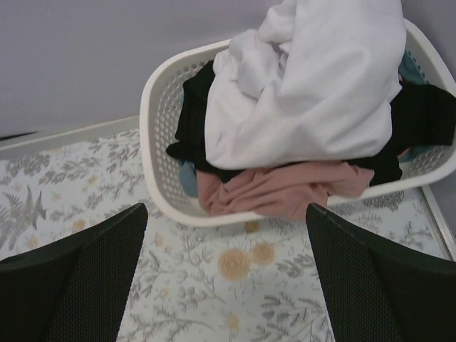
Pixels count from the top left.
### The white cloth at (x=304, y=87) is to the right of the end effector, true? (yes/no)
Yes

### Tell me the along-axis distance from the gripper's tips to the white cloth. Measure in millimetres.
About 114 mm

